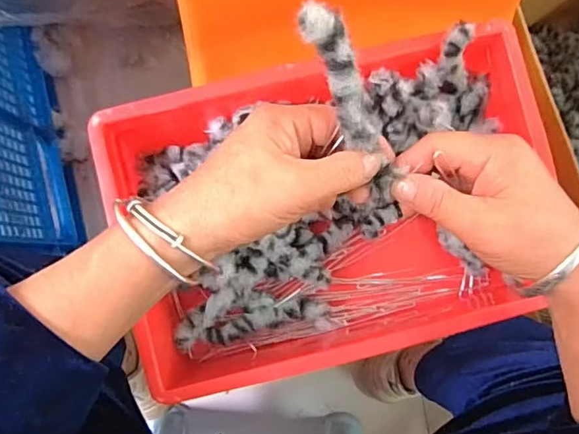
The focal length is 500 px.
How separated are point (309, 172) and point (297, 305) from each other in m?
0.213

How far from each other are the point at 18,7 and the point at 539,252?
0.619 meters

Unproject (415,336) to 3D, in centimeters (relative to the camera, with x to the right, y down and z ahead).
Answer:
(10.3, 9.7, 39.6)

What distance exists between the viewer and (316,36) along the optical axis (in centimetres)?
26.1

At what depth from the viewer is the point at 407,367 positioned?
2.303ft

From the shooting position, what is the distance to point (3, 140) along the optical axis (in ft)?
2.212

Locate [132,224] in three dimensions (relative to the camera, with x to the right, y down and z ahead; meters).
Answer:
(-0.084, 0.005, 0.274)

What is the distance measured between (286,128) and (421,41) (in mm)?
200

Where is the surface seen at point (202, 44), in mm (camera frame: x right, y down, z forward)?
(-78, -155, 474)

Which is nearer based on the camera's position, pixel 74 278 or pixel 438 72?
pixel 74 278

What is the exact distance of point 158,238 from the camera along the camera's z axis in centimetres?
27.4

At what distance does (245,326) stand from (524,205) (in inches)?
10.47

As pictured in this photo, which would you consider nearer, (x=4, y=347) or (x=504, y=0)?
(x=4, y=347)

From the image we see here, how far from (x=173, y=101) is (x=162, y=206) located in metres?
0.187

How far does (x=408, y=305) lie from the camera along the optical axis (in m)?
0.485

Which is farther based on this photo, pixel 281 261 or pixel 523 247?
pixel 281 261

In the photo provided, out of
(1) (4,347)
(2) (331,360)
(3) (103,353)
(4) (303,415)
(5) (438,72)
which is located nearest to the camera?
(1) (4,347)

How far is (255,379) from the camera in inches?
15.82

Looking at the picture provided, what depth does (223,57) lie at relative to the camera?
490 mm

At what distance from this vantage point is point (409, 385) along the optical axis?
2.278 ft

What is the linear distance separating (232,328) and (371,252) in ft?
0.511

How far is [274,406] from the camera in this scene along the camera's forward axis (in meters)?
0.807

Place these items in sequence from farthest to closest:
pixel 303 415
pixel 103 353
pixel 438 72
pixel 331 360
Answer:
pixel 303 415
pixel 438 72
pixel 331 360
pixel 103 353
